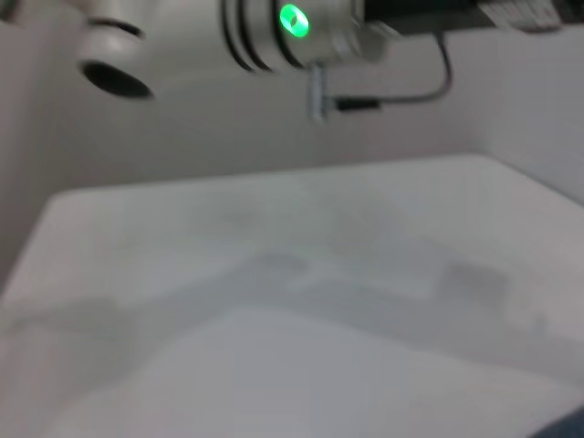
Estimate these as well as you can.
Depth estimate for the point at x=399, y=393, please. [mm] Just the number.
347
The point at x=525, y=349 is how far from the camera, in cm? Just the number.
38.4
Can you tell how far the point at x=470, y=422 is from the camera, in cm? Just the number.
32.4
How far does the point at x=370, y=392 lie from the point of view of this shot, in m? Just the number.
0.348
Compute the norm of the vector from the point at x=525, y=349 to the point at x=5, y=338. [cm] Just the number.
37.6
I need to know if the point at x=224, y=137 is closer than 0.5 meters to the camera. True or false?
False.
